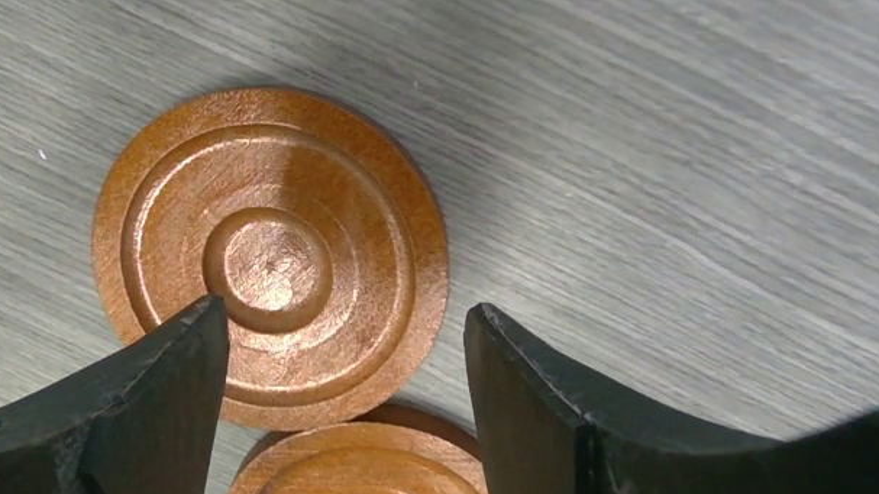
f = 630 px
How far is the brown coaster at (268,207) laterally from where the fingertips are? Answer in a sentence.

The left/right gap between the gripper fingers and the brown coaster at (268,207) measures 2.3 centimeters to the left.

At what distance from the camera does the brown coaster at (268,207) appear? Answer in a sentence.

The distance between the camera and the brown coaster at (268,207) comes out to 18.5 centimeters.

